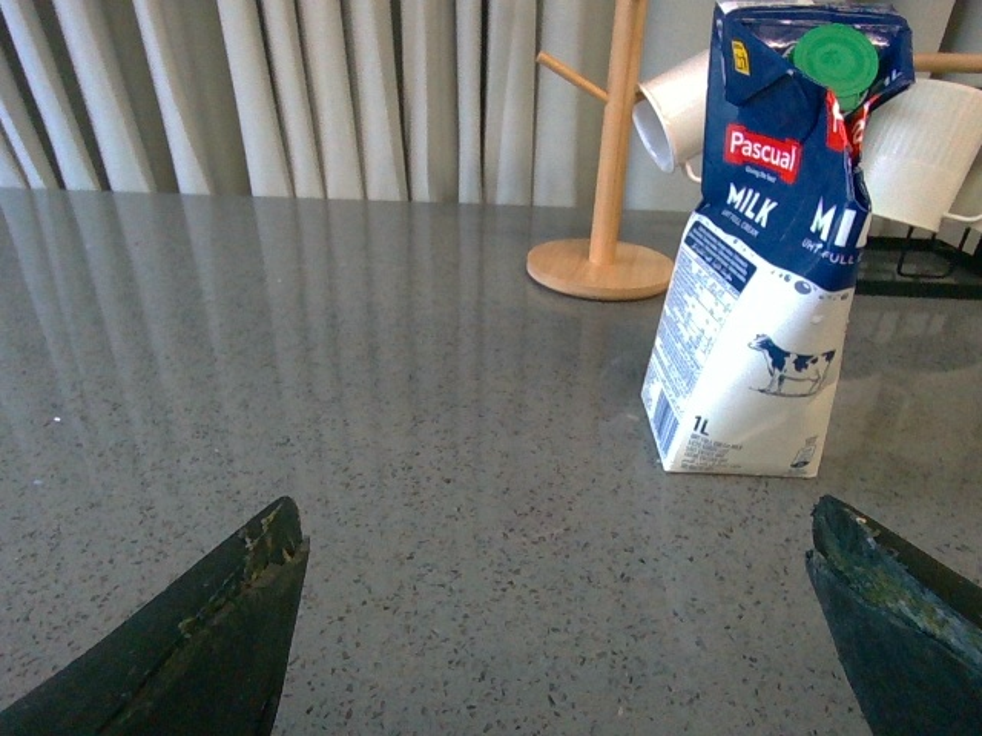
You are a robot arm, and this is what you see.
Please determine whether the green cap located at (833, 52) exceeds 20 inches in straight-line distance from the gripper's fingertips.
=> no
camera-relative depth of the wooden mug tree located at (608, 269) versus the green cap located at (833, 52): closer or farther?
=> farther
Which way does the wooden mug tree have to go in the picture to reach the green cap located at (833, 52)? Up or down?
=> up
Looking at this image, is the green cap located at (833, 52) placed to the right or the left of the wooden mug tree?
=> right
